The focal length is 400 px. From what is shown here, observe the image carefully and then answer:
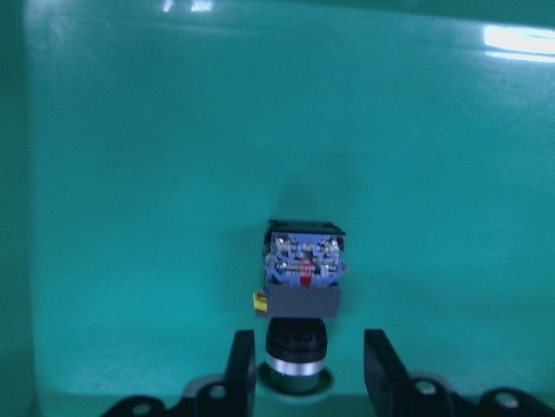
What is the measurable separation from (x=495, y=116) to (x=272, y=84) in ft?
0.36

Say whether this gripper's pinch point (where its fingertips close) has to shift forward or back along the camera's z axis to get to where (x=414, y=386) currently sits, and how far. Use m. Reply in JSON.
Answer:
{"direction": "back", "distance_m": 0.048}

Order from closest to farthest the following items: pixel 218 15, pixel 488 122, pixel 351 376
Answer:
pixel 218 15 → pixel 488 122 → pixel 351 376

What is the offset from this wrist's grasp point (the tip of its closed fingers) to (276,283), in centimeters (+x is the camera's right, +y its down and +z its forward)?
(-1.4, -2.5, 1.9)

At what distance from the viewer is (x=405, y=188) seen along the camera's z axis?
0.20m

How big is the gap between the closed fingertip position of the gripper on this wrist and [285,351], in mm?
25

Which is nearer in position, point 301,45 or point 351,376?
point 301,45

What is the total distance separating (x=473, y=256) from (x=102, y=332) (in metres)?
0.20

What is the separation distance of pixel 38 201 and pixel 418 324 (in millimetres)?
202

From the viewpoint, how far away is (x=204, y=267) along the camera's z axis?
20.1 centimetres

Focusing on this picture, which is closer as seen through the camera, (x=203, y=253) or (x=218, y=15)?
(x=218, y=15)

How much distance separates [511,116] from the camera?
0.20 meters

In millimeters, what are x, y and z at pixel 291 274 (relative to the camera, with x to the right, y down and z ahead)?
(4, 30, 176)

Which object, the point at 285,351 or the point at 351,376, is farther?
the point at 351,376

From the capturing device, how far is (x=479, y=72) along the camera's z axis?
0.19 metres

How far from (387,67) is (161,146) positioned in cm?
11.1

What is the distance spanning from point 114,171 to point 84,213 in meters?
0.03

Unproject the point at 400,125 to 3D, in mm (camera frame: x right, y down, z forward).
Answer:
(57, -39, 193)

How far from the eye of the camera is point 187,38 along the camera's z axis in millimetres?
177

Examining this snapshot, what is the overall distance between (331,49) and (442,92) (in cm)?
5.7

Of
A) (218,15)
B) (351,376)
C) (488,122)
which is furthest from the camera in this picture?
(351,376)

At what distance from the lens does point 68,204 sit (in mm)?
189

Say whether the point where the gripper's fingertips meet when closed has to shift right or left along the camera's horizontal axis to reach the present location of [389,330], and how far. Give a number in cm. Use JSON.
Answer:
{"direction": "right", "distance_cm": 4.7}

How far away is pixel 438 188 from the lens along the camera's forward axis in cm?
20.2

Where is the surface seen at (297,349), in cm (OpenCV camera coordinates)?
(0.7, 6.5, 18.1)

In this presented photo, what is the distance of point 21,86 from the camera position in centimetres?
17.6

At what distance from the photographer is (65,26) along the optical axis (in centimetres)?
17.2
